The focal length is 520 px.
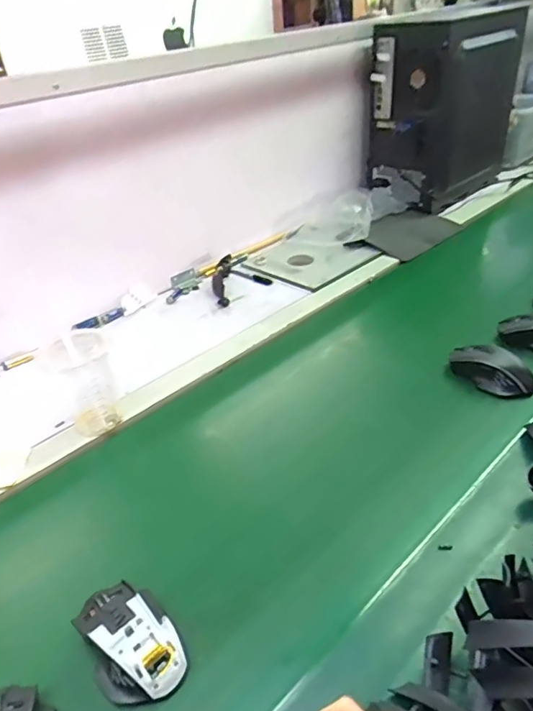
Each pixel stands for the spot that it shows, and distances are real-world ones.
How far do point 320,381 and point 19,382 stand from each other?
47.7cm

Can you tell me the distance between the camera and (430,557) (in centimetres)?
51.5

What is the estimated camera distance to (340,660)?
50.8 cm

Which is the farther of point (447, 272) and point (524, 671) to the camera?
point (447, 272)

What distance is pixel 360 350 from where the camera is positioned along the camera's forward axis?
2.678 ft

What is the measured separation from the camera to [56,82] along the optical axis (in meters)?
0.776

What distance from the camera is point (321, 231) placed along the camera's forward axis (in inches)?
48.66

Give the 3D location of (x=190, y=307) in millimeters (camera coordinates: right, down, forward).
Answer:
(-145, -92, 1002)

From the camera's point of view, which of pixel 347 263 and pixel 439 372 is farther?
pixel 347 263

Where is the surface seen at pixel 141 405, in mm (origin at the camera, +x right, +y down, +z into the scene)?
(-196, 78, 811)

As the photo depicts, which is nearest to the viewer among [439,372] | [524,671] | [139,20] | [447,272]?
[524,671]

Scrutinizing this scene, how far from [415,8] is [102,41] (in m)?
1.149

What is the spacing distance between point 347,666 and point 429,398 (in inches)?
15.68

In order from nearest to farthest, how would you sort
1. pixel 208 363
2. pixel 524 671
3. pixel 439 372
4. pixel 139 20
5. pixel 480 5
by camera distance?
pixel 524 671, pixel 439 372, pixel 208 363, pixel 139 20, pixel 480 5

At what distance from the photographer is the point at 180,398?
2.695ft

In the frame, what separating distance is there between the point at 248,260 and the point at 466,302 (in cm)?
49.0

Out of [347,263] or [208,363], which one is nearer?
[208,363]

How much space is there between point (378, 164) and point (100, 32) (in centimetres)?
67.7

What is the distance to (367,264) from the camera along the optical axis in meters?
1.103

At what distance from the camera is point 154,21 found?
1.019 meters

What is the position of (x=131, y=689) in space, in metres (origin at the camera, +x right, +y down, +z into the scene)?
(-0.112, 0.276, 0.422)

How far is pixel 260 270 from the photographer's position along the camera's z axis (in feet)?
3.546

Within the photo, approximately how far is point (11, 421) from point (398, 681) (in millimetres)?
591
